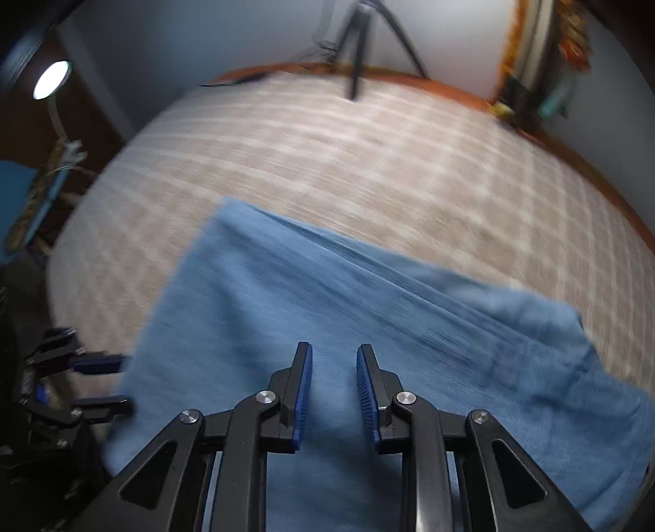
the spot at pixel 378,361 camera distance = 12.7 centimetres
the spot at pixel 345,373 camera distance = 12.5 centimetres
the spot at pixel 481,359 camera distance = 11.9 centimetres
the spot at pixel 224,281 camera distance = 15.2 centimetres
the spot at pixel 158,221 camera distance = 19.6 centimetres
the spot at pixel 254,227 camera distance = 16.5 centimetres
